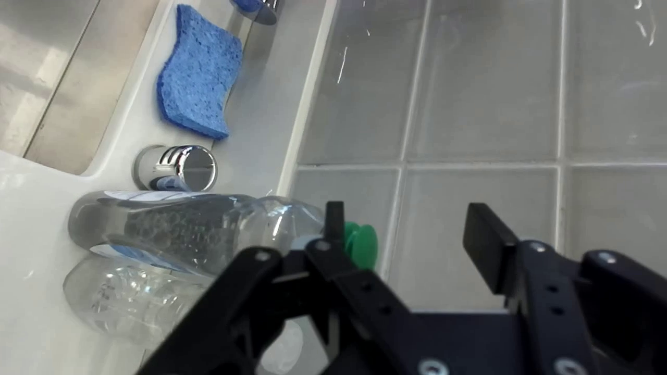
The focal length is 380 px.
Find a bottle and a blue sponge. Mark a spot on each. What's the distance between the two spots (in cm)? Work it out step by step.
Bottle: at (133, 301), depth ≈ 26.1 cm
Blue sponge: at (200, 71), depth ≈ 35.5 cm
Gap across the image ≈ 18.7 cm
Depth gap = 35.5 - 26.1 = 9.4 cm
Total distance = sqrt(gap across the image^2 + depth gap^2) = sqrt(18.7^2 + 9.4^2) = 20.9 cm
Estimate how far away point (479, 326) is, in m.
0.091
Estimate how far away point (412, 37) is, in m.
0.324
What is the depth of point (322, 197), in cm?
31.0
